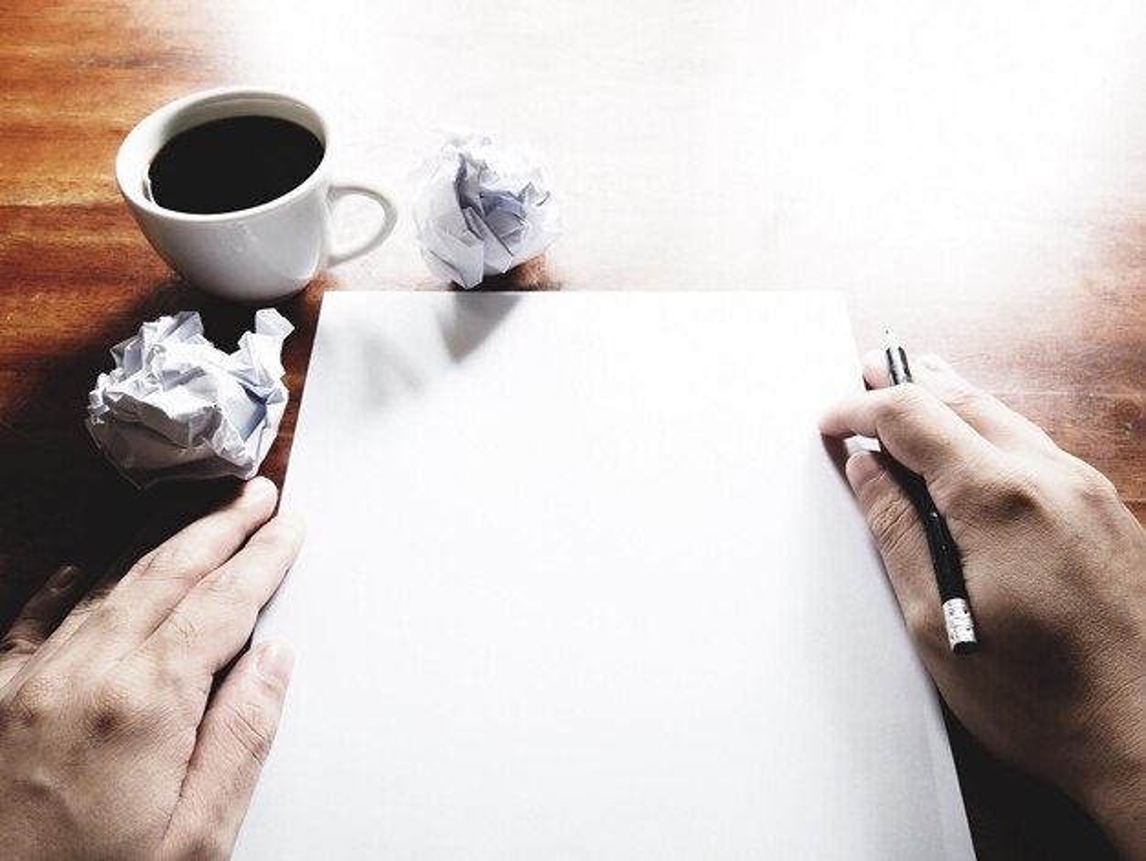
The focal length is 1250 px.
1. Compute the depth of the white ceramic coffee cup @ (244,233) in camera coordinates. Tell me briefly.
Depth: 47.2 cm.
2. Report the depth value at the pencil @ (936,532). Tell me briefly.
Approximately 43.8 cm.
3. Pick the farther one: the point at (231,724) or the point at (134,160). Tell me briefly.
The more distant is the point at (134,160).
